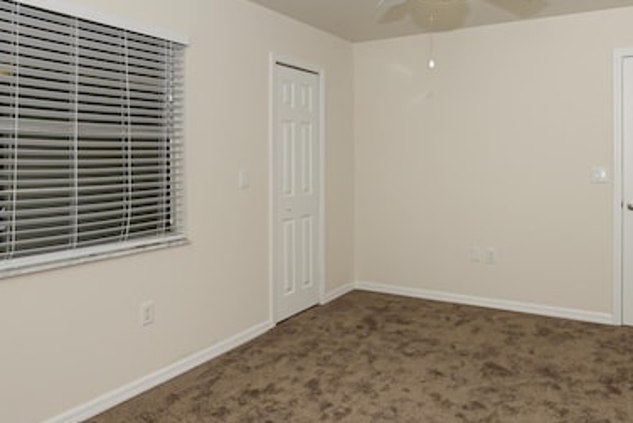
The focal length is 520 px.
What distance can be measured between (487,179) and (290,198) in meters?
1.66

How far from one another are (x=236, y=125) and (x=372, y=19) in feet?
4.58

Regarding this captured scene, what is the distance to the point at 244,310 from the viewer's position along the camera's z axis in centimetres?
383

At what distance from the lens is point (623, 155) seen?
3651 mm

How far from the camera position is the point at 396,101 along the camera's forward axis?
15.4 ft

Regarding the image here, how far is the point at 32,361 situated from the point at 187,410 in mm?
763

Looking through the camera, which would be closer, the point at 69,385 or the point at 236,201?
the point at 69,385

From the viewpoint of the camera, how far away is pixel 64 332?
2.74 m

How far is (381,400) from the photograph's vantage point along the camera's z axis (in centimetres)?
285

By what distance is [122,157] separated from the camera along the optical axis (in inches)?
117

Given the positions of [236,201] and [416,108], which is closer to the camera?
[236,201]

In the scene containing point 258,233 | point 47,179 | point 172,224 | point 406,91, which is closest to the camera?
point 47,179

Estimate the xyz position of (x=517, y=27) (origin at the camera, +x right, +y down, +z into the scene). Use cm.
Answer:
(164, -150, 397)

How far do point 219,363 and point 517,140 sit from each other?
2792 mm

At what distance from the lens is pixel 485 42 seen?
13.6 ft

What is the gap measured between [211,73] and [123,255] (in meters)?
1.26

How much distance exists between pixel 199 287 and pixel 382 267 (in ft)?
6.69

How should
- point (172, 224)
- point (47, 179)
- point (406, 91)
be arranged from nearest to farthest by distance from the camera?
point (47, 179), point (172, 224), point (406, 91)

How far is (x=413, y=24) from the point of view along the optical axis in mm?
4126

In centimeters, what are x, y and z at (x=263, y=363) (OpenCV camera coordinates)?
(-31, 94, 342)

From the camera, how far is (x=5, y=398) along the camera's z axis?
2521 millimetres

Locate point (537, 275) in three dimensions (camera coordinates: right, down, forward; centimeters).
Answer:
(181, 52, 411)

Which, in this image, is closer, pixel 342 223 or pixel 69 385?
pixel 69 385
